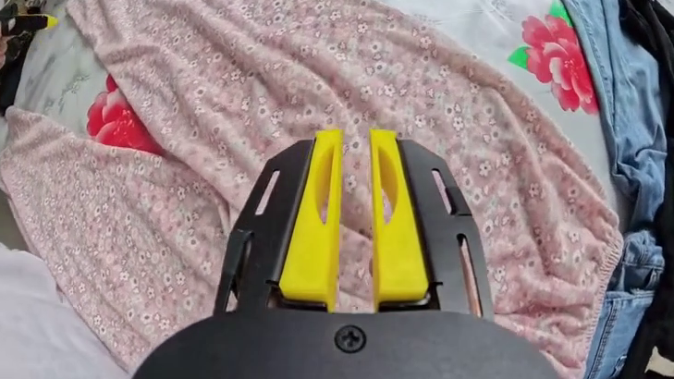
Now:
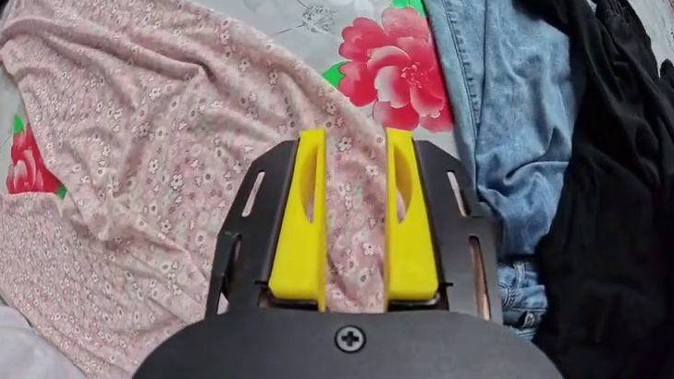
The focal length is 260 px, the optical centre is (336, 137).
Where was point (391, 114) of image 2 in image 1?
[562, 93]
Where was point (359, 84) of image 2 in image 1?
[540, 66]
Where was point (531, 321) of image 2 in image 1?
[654, 279]
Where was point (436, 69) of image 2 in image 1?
[585, 67]
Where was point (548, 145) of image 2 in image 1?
[655, 137]
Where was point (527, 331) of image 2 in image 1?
[649, 292]
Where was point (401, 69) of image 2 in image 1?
[564, 62]
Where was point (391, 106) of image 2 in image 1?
[562, 88]
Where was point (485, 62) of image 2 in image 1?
[613, 68]
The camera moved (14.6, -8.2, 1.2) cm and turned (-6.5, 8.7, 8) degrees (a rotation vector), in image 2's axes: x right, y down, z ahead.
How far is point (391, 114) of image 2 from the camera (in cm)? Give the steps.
Match in image 1: (562, 93)
Lens distortion: too large to triangulate
Depth by eye ≈ 22.6 cm
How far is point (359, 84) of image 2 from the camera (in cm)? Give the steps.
Match in image 1: (540, 66)
Lens distortion: too large to triangulate
Depth by eye ≈ 22.7 cm
